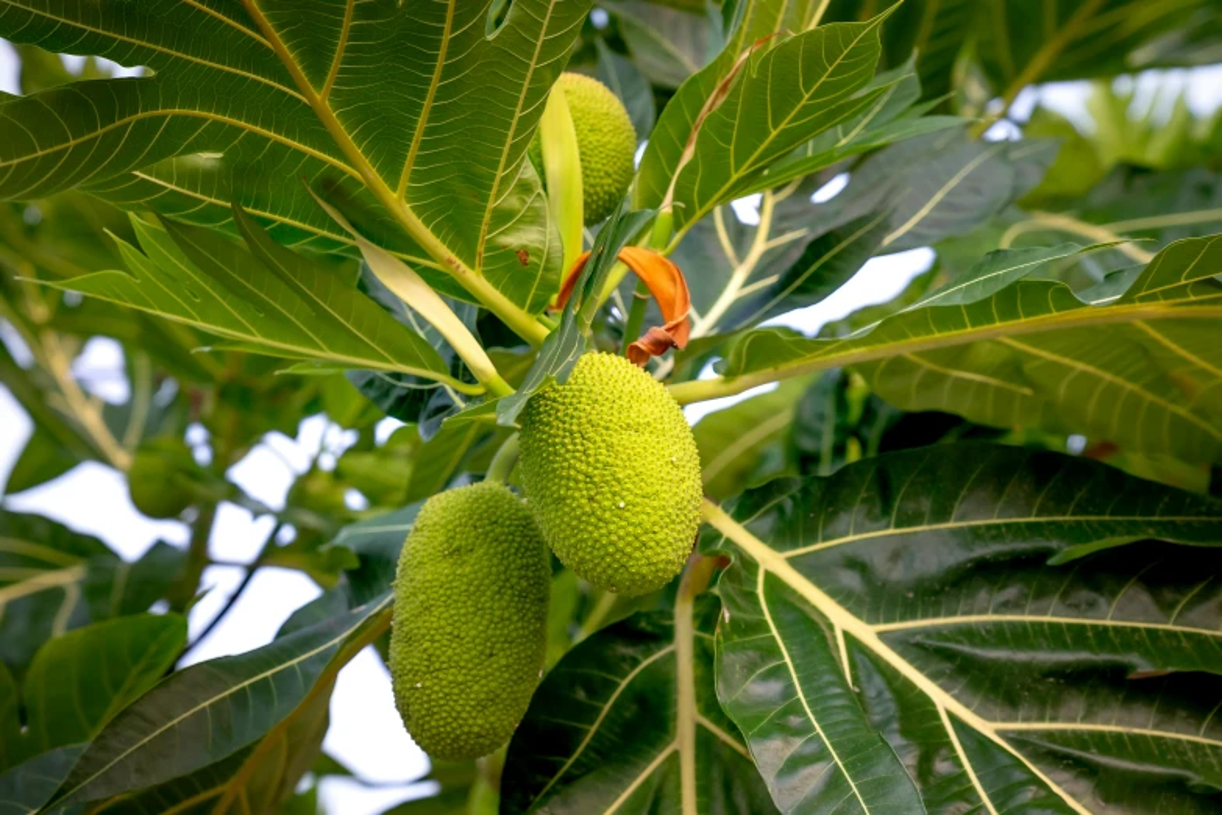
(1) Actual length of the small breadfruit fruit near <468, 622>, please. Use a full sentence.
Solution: End to end, the small breadfruit fruit near <468, 622> spans about 13.3 cm.
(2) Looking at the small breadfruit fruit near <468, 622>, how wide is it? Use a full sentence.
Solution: The breadth of the small breadfruit fruit near <468, 622> is about 7.2 cm.
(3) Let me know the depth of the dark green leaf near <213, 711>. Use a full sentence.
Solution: Measured from the camera, the dark green leaf near <213, 711> is 85.5 cm away.
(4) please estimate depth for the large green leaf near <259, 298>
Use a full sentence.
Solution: From where the picture was taken, the large green leaf near <259, 298> is about 78.5 cm away.
